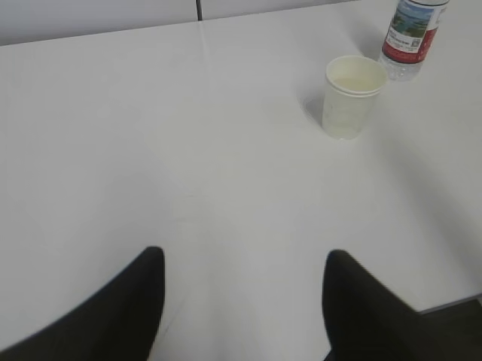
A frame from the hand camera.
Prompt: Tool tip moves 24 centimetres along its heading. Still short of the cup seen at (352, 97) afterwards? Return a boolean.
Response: true

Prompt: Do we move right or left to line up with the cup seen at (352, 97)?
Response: right

